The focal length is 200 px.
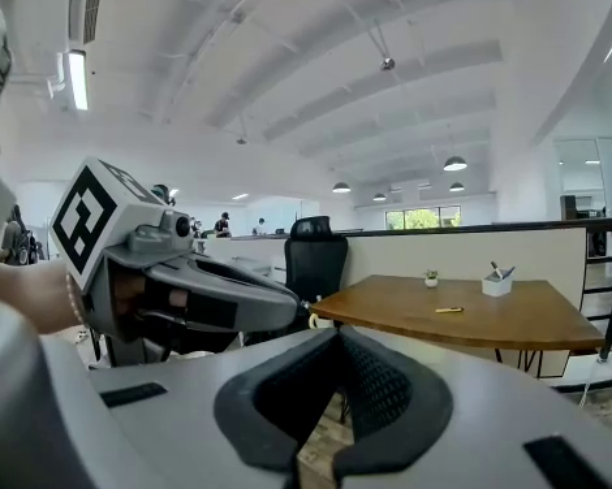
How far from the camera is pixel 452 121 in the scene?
322.0 centimetres

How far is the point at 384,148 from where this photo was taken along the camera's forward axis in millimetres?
4770

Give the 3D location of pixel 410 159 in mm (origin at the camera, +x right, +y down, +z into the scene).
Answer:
(3080, -2559, 4986)

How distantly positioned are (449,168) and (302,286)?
3.996 m

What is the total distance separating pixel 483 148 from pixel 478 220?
2129 mm

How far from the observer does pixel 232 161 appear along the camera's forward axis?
4.924 m

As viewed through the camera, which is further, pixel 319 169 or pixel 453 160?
pixel 319 169

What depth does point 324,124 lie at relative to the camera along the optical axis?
4.145 meters

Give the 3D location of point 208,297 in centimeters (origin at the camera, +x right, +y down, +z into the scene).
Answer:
(-5.9, 3.2, 11.5)

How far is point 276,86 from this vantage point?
109.48 inches

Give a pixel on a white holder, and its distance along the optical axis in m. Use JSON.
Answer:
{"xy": [495, 285], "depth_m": 0.565}

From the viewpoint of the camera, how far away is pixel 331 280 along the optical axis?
1305 mm

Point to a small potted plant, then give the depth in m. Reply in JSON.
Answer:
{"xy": [430, 278], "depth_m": 0.834}

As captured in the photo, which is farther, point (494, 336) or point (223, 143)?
point (223, 143)

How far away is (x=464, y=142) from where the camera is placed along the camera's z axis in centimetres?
380.0

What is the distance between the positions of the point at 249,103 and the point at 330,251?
138.67 inches

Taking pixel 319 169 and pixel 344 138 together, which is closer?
pixel 344 138

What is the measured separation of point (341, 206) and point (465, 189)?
402.3 centimetres

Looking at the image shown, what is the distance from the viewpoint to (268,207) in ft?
19.840
